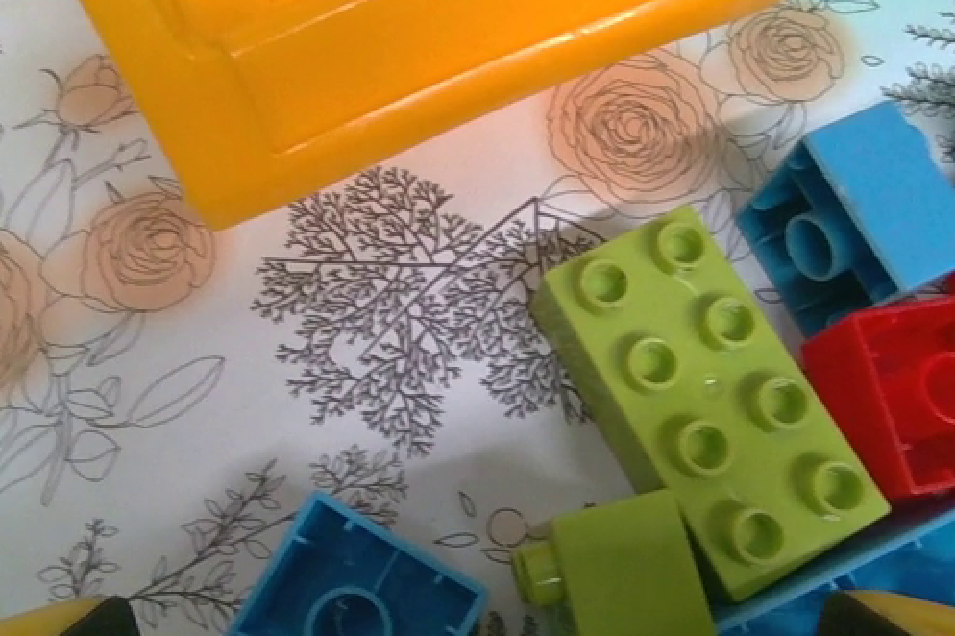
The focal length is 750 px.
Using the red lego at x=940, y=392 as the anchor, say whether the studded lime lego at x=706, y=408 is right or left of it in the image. left
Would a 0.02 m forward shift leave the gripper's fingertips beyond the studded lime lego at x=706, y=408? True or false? false
